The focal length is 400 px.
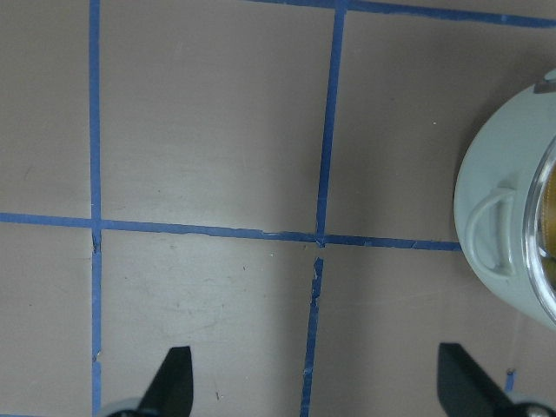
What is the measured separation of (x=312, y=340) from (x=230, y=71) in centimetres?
30.3

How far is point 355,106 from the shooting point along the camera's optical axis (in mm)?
413

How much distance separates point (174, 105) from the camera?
1.339 feet

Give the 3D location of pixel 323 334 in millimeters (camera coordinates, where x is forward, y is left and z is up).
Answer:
(455, -49, -141)

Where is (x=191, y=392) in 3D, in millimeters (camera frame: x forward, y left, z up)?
(146, 32, -66)

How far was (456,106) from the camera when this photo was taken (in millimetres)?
416

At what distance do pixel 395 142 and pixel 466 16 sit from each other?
0.142m

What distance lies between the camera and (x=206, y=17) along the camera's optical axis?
0.395 meters

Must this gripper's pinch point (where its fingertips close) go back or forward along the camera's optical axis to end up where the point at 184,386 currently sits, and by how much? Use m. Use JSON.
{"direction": "back", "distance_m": 0.025}

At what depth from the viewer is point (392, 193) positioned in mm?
430

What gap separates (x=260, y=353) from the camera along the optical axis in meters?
0.456

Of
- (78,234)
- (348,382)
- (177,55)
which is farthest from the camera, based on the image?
(348,382)

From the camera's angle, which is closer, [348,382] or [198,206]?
[198,206]

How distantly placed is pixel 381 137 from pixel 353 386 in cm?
28.4

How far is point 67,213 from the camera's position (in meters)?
0.424

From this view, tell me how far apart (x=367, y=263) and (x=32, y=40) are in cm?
40.9

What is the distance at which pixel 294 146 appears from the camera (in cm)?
41.9

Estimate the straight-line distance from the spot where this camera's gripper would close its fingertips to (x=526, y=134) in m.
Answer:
0.276

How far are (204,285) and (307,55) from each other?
0.264 m

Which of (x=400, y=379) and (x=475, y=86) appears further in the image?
(x=400, y=379)

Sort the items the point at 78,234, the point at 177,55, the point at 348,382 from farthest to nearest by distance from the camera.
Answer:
the point at 348,382 → the point at 78,234 → the point at 177,55

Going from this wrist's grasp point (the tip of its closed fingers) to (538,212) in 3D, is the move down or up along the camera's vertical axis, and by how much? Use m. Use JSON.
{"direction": "up", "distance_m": 0.056}

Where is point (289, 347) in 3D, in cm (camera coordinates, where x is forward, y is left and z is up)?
(45.6, -1.1, -15.5)

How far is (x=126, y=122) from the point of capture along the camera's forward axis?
410mm

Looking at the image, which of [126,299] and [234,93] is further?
[126,299]

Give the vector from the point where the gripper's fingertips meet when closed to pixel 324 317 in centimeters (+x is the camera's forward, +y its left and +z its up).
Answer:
(29.1, -3.7, -6.3)
